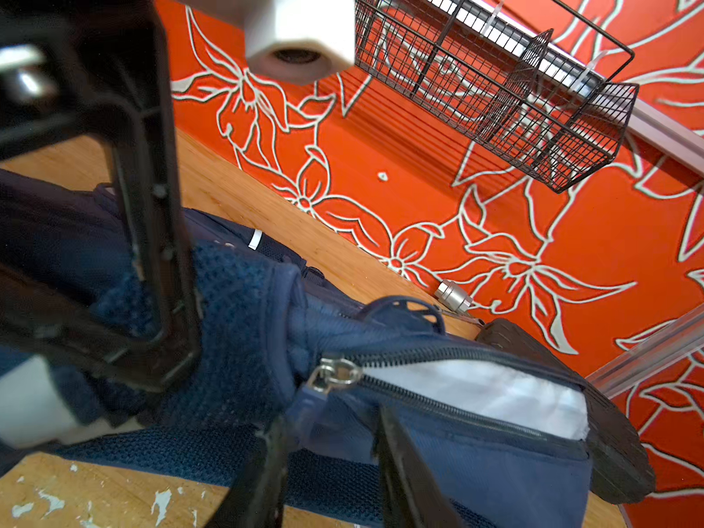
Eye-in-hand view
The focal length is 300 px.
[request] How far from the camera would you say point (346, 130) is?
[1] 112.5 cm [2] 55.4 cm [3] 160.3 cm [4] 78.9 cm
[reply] [2]
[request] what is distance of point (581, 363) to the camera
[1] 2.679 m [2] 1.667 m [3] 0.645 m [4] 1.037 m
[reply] [3]
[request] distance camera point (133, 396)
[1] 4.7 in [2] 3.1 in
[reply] [2]
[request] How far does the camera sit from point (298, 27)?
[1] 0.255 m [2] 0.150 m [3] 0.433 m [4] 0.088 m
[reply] [4]
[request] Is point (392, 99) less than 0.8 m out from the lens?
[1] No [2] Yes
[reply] [2]
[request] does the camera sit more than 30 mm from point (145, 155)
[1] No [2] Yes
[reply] [2]
